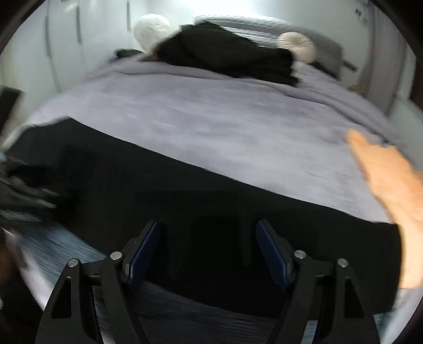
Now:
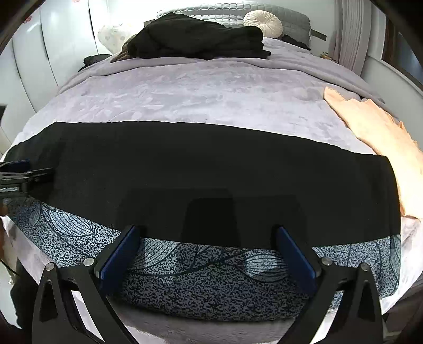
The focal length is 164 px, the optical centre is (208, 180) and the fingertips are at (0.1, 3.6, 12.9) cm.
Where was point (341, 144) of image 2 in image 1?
[355, 206]
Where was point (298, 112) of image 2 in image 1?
[317, 157]
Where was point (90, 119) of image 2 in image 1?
[100, 123]
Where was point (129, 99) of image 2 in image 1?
[144, 109]
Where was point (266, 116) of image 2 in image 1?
[283, 159]
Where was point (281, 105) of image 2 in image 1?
[301, 147]
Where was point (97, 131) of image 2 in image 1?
[100, 144]
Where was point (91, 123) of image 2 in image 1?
[97, 131]
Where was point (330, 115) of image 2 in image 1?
[350, 164]
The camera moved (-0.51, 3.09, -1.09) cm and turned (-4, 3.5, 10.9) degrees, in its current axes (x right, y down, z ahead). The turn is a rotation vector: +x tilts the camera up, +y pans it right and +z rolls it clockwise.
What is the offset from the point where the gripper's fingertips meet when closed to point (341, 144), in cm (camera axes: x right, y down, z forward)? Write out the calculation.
Match in image 1: (355, 206)
Lens distortion: too large to triangulate
Depth by eye ≈ 15.9 cm
Right of the camera ≈ 17.8 cm
Down from the camera ≈ -4.8 cm
Offset = (right, down, depth) - fingertips = (17.8, -4.8, 15.9) - (0.1, 3.6, 12.9) = (17.7, -8.4, 3.0) cm
Between the fingers? no
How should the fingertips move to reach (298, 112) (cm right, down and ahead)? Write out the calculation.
Match in image 1: (317, 157)
Lens distortion: too large to triangulate
Depth by eye ≈ 20.1 cm
Right of the camera ≈ 13.4 cm
Down from the camera ≈ -10.1 cm
Offset = (right, down, depth) - fingertips = (13.4, -10.1, 20.1) - (0.1, 3.6, 12.9) = (13.3, -13.7, 7.2) cm
Between the fingers? no
